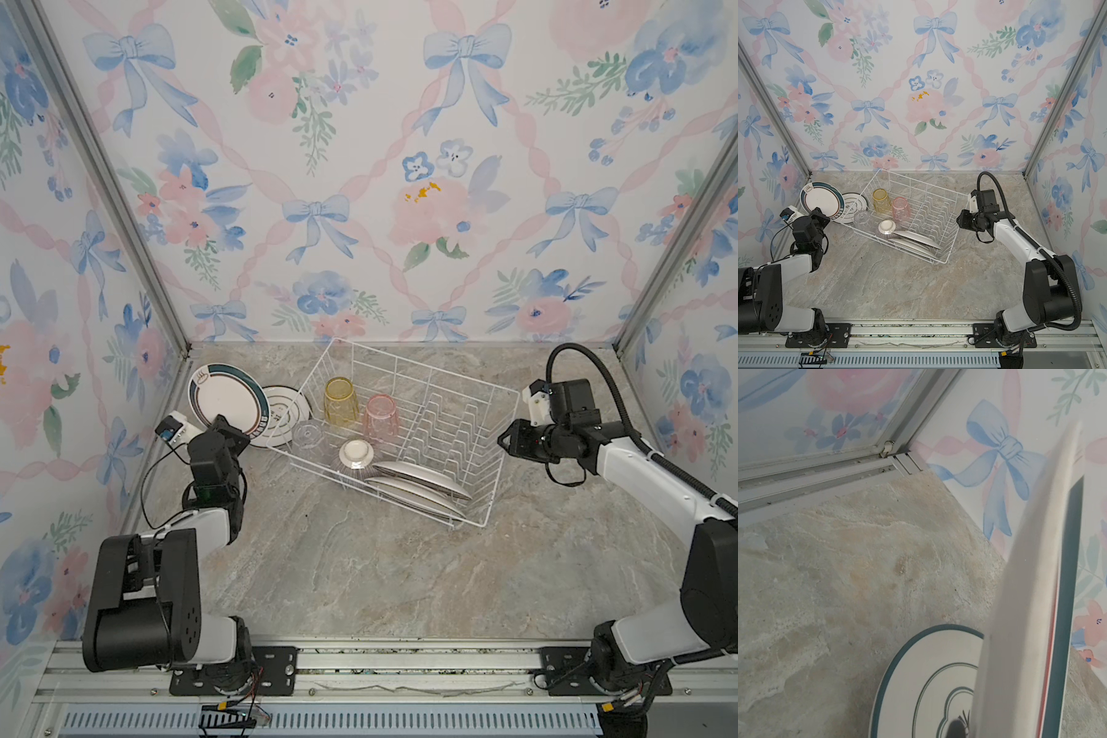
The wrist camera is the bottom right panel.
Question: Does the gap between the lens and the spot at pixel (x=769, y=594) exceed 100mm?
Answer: yes

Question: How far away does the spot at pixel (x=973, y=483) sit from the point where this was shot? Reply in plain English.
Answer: 468mm, roughly.

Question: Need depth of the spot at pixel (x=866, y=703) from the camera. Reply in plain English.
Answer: Roughly 232mm.

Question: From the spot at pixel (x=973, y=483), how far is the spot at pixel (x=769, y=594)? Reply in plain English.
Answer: 315mm

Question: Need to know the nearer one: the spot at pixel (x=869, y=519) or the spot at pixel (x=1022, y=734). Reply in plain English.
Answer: The spot at pixel (x=1022, y=734), by the look of it.

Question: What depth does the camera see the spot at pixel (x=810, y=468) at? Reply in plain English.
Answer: The spot at pixel (x=810, y=468) sits about 396mm away.

